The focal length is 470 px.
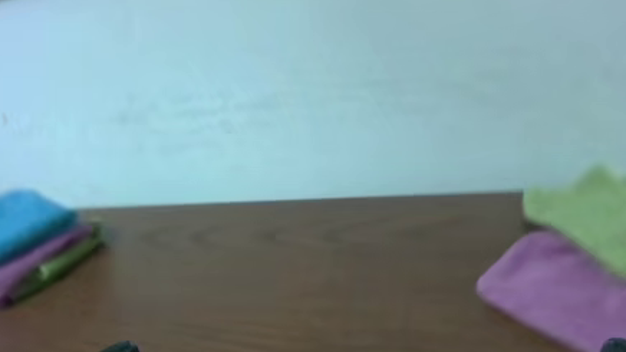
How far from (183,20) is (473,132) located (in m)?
0.436

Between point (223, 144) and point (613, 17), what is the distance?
1.814ft

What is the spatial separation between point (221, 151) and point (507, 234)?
45.5cm

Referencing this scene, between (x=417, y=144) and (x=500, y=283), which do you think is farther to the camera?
(x=417, y=144)

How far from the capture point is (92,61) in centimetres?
78.9

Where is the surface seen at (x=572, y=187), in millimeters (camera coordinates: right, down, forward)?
(314, 13, 533)

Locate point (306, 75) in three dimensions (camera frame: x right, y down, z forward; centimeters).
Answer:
(-0.7, -13.8, 65.7)

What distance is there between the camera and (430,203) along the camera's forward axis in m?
0.611

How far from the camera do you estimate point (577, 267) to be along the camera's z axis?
40.3cm

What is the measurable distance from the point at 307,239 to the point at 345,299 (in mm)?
143

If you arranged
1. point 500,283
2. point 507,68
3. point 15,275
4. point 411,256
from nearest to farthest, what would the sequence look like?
point 500,283 < point 411,256 < point 507,68 < point 15,275

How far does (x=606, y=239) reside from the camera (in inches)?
15.87

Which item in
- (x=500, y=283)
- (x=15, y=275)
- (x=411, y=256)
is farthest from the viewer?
(x=15, y=275)

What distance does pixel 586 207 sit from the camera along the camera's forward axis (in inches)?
18.55

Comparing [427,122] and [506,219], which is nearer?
[506,219]

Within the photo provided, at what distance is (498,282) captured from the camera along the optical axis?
414 millimetres

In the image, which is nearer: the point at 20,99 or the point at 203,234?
the point at 203,234

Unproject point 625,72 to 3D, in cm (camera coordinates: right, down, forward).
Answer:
(35.8, -12.0, 50.4)

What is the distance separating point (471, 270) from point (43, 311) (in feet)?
1.621

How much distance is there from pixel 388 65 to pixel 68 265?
50.2 cm

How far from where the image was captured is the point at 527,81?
54.7 cm

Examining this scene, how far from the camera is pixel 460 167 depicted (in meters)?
0.617

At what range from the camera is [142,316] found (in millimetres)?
514
